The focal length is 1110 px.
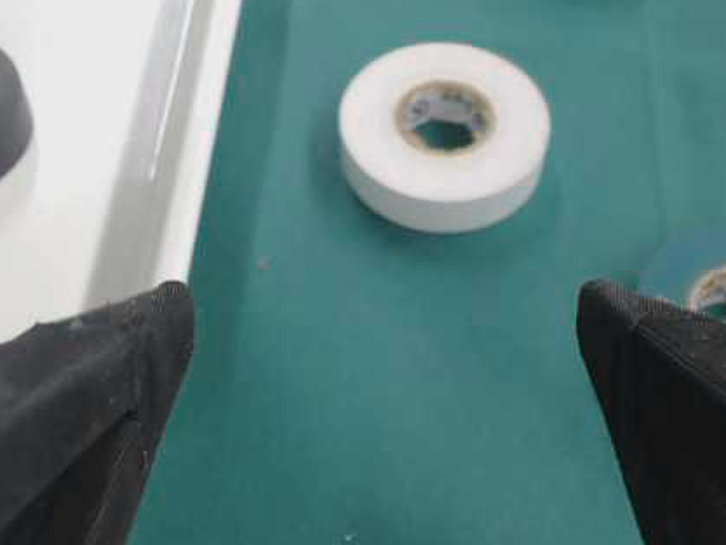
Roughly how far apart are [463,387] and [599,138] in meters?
0.121

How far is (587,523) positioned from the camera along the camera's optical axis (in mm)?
334

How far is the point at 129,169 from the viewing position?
40.5 centimetres

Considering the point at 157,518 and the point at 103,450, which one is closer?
the point at 103,450

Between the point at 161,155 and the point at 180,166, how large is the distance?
5.3 cm

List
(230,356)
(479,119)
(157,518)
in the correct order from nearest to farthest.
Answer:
(157,518) < (230,356) < (479,119)

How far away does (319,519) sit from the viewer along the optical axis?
1.094 feet

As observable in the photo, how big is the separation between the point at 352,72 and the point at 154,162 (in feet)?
0.285

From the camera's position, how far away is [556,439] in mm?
349

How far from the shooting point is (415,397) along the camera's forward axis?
0.357 metres

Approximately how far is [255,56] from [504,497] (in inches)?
8.02

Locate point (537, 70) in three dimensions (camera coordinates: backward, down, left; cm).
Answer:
(-43.8, -8.0, -6.9)

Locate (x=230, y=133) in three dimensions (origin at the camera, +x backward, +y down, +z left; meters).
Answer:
(-0.418, -0.052, 0.050)

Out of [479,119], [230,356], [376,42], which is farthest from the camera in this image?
[376,42]

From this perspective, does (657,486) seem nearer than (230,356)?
Yes

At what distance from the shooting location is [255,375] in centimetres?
36.0

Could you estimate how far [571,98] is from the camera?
1.413 feet

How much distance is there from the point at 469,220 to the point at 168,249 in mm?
109

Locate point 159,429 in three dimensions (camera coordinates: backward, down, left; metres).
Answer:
(-0.153, 0.022, 0.028)

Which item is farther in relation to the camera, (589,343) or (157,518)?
(157,518)

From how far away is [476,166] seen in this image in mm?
388

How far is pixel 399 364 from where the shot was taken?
0.363m

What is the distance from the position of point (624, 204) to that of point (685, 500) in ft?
0.915
